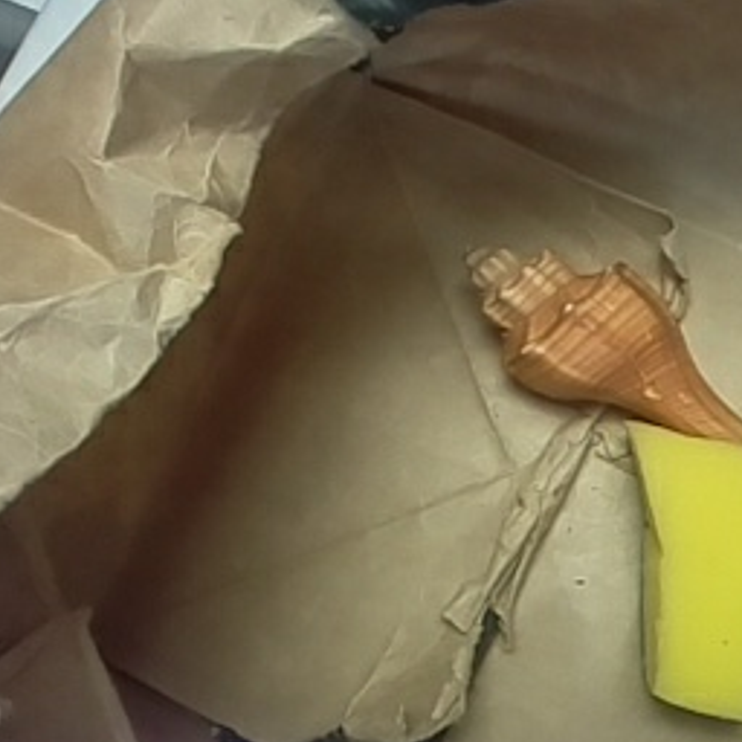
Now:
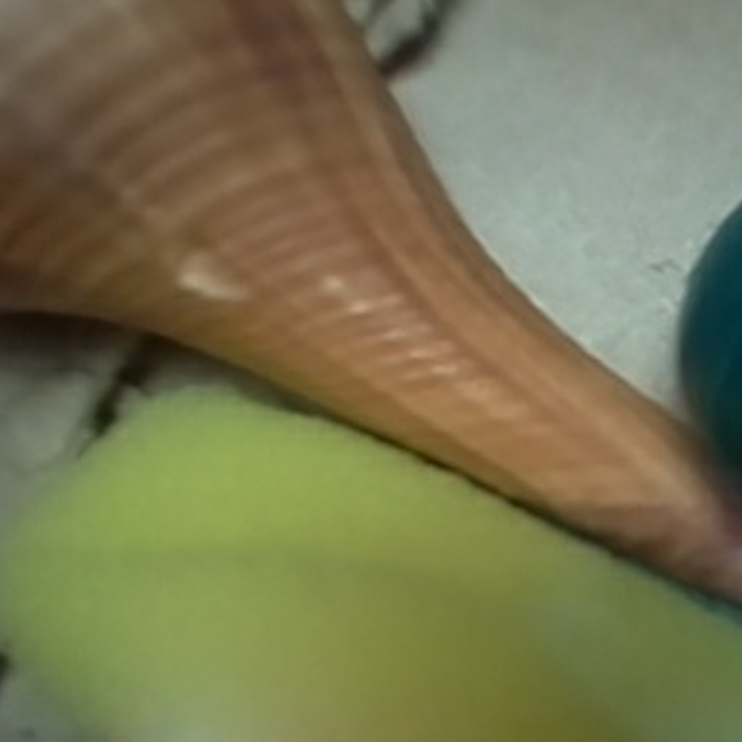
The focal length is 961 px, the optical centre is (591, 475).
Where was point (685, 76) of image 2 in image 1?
out of view
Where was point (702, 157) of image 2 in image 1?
out of view
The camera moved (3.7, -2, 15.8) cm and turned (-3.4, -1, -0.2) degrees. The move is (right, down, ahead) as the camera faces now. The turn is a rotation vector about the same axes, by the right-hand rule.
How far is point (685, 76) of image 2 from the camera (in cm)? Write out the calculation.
Match in image 1: out of view, so can't triangulate
Depth by eye ≈ 6.8 cm
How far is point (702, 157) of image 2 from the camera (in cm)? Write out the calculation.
Match in image 1: out of view, so can't triangulate
Depth by eye ≈ 6.7 cm
